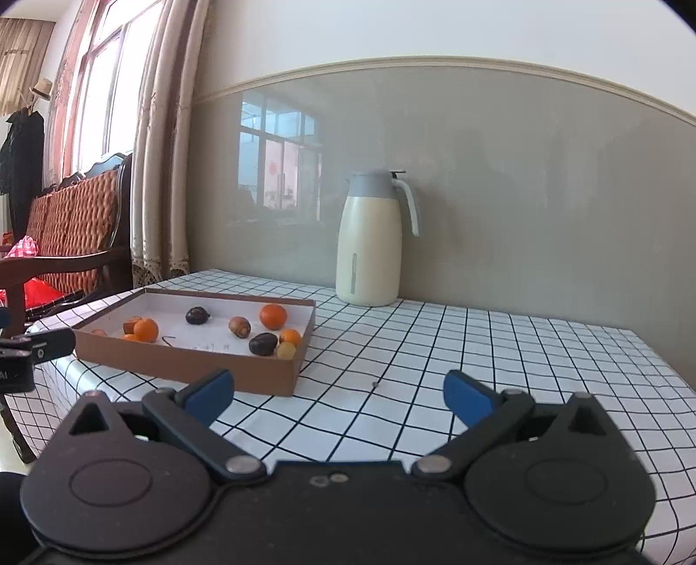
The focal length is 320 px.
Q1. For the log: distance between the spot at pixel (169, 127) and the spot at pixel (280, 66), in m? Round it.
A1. around 0.38 meters

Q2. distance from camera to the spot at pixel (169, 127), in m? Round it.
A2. around 0.80 meters

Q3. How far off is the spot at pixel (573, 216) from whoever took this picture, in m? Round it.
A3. around 0.54 meters

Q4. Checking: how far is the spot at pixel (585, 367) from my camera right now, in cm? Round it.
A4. around 39 centimeters

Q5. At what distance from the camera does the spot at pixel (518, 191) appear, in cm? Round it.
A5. around 58 centimeters

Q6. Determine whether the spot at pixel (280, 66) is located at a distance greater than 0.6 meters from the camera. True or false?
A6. true

